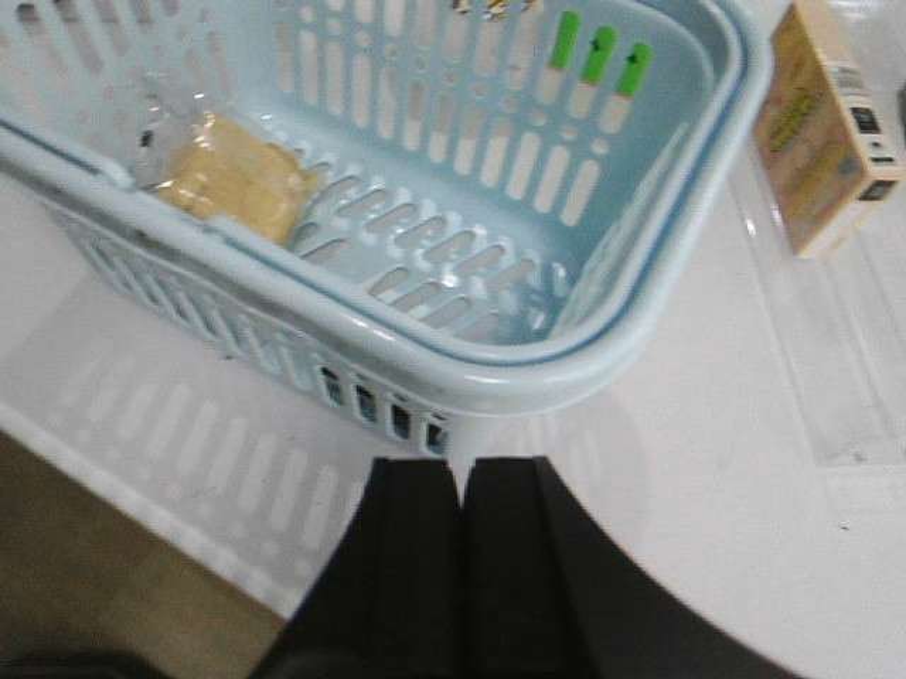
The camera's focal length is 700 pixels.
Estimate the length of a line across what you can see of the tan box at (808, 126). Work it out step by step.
True span: about 8.6 cm
Edge pixels: (756, 147), (873, 101)
Apparent span = sqrt((873 - 756)^2 + (147 - 101)^2) = 126 px
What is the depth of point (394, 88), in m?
0.433
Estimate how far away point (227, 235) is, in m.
0.219
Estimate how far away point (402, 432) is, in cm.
35.9
